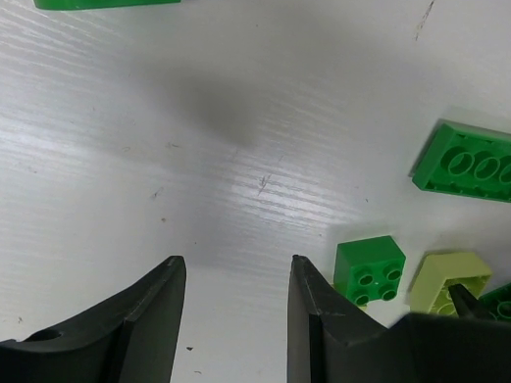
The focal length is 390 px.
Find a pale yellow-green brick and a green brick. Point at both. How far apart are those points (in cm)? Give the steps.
Pale yellow-green brick: pixel (442, 269), depth ≈ 21.9 cm
Green brick: pixel (473, 162), depth ≈ 18.1 cm
Difference in the image plane ≈ 5.6 cm
Depth difference = 21.9 - 18.1 = 3.8 cm
Straight-line distance = √(difference in the image plane² + depth difference²) = √(5.6² + 3.8²) = 6.8 cm
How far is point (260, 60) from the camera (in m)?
0.150
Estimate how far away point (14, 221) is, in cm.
17.4
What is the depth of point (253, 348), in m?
0.261
